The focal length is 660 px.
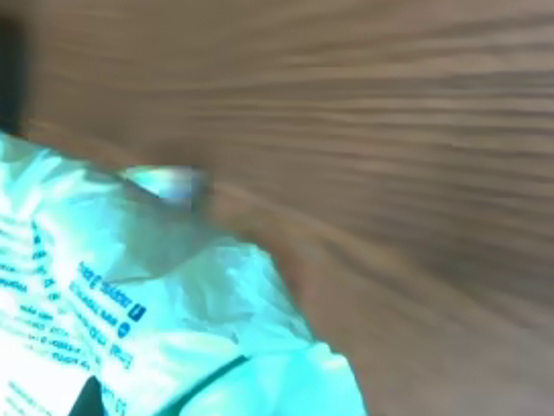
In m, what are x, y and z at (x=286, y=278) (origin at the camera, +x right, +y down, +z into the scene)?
(0.003, 0.036, 0.350)

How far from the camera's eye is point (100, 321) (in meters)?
0.08

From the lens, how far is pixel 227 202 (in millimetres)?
380

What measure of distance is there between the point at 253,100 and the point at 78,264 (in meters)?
0.29

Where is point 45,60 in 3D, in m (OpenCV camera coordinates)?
(-0.197, -0.126, 0.536)

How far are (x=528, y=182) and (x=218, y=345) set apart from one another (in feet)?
0.71

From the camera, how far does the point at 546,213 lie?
26.1 cm

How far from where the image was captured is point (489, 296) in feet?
0.91

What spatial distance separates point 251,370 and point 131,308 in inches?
0.65

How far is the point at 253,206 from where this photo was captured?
0.37 metres

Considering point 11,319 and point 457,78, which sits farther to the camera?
point 457,78

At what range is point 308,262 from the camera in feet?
1.12

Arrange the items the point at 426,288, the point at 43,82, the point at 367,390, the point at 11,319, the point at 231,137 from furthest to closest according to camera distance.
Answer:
the point at 43,82
the point at 231,137
the point at 367,390
the point at 426,288
the point at 11,319

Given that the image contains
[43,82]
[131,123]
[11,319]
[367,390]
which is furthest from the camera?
[43,82]

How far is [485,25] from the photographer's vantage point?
0.900ft

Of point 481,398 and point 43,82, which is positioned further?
point 43,82

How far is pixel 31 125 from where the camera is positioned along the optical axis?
1.819 ft

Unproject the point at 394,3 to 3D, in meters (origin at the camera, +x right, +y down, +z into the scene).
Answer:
(0.052, -0.093, 0.303)

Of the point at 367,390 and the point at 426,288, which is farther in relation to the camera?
the point at 367,390

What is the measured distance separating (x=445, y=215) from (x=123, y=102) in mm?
254

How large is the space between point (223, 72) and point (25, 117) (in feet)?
0.86

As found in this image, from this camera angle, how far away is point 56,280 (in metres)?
0.09

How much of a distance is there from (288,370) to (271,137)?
285 mm
